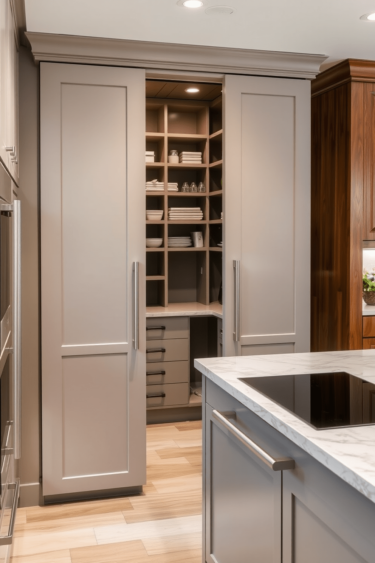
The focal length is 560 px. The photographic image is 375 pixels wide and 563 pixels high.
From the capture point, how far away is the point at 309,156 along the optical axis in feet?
10.9

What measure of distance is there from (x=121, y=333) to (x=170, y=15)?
1.64 m

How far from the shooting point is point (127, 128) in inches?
120

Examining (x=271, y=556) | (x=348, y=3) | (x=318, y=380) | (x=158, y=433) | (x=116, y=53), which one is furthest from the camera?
(x=158, y=433)

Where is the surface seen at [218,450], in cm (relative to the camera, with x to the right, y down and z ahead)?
(11, 62, 203)

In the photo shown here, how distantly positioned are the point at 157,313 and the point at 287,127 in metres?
1.76

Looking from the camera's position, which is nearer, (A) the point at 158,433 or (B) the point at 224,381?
(B) the point at 224,381

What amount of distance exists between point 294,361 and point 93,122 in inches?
67.5

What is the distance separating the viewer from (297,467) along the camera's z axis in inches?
54.7

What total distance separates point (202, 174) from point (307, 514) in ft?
12.6

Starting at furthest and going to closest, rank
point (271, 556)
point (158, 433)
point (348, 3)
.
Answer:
point (158, 433)
point (348, 3)
point (271, 556)

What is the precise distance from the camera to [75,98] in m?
2.97

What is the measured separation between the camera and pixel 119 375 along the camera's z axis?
3.10 meters

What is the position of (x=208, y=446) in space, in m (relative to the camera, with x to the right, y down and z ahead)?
(0.08, 0.63, 2.12)

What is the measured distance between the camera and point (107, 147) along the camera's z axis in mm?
3031

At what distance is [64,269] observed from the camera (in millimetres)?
2996

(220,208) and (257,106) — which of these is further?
(220,208)

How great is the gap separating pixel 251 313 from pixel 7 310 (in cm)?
165

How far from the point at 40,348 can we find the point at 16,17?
5.45 ft

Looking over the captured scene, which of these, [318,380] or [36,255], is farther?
[36,255]

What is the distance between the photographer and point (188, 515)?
2.92 metres

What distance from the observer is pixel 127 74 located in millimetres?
3035

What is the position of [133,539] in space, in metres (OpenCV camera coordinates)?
(-0.26, 1.24, 2.67)
